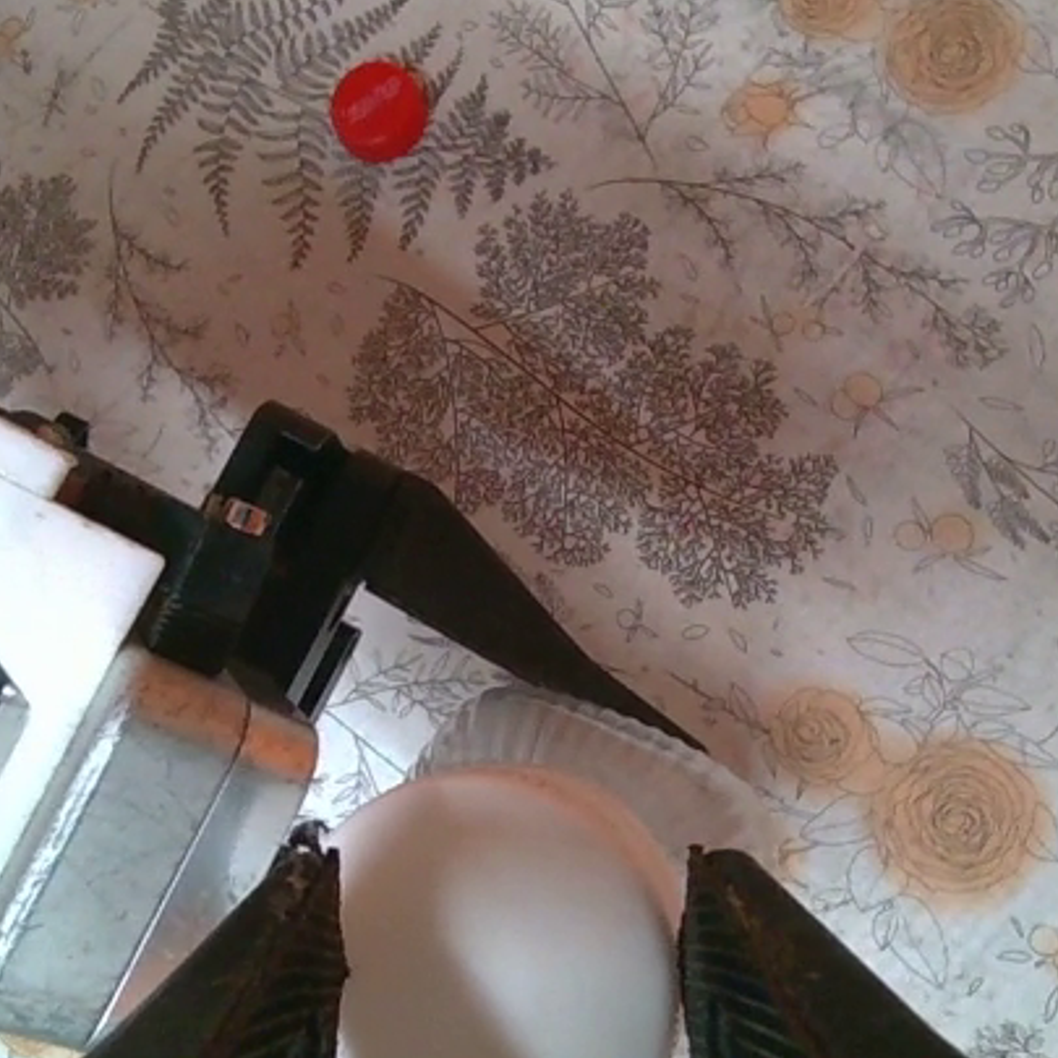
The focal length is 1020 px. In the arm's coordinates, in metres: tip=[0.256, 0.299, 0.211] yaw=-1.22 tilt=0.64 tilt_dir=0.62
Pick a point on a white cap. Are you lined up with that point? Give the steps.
White cap: pixel (505, 946)
Where the gripper would land, going straight down: (527, 892)
Gap right in the image ≈ -0.003 m
Gap up in the image ≈ -0.005 m
Image right, in the arm's axes = (cos(yaw), sin(yaw)) = (cos(-1.22), sin(-1.22)) = (0.344, -0.939)
Image up, in the arm's axes = (-sin(yaw), cos(yaw)) = (0.939, 0.344)
Move = gap right × image right + gap up × image up = -0.003 × (0.344, -0.939) + (-0.005) × (0.939, 0.344) = (-0.006, 0.001) m
New position = tip + move = (0.256, 0.299) + (-0.006, 0.001) = (0.250, 0.300) m
Length of the move = √((-0.006)² + 0.001²) = 0.006 m
Lined up (within 0.02 m)? 0.006 < 0.02, so yes
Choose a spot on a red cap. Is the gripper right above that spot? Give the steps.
Red cap: pixel (380, 108)
Where the gripper would land, going straight down: (527, 892)
Gap right in the image ≈ -0.076 m
Gap up in the image ≈ 0.206 m
Image right, in the arm's axes = (cos(yaw), sin(yaw)) = (cos(-1.22), sin(-1.22)) = (0.344, -0.939)
Image up, in the arm's axes = (-sin(yaw), cos(yaw)) = (0.939, 0.344)
Move = gap right × image right + gap up × image up = -0.076 × (0.344, -0.939) + 0.206 × (0.939, 0.344) = (0.167, 0.142) m
New position = tip + move = (0.256, 0.299) + (0.167, 0.142) = (0.423, 0.441) m
Length of the move = √(0.167² + 0.142²) = 0.219 m
Lined up (within 0.02 m)? 0.219 ≥ 0.02, so no
